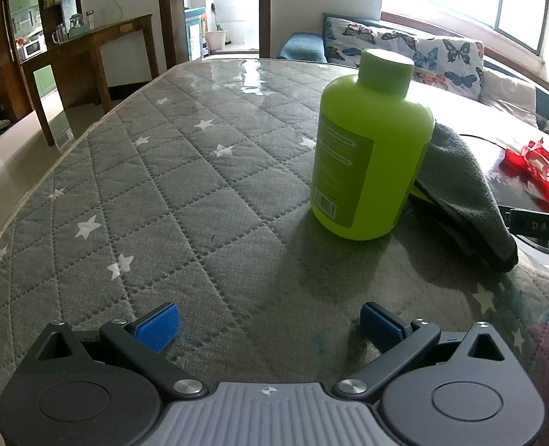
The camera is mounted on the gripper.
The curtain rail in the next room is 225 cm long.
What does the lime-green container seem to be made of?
It seems to be made of plastic.

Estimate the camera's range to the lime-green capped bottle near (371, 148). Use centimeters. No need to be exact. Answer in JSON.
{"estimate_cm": 13}

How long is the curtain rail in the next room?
225 cm

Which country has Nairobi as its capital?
Kenya

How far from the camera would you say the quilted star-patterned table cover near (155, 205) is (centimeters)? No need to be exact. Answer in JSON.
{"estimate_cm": 21}

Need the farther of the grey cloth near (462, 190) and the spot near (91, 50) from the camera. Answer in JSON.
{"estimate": "spot near (91, 50)"}

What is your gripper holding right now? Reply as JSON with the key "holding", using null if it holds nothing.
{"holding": null}

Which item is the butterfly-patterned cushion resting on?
The butterfly-patterned cushion is resting on a seat by the window.

